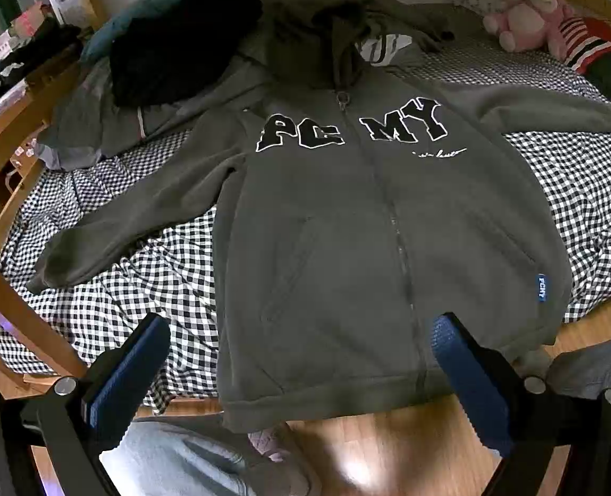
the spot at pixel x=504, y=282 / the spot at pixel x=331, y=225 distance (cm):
24.5
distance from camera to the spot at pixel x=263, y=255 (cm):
40.0
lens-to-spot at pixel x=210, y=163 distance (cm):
50.9
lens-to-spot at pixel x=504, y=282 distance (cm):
36.8
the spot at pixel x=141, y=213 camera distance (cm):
46.0
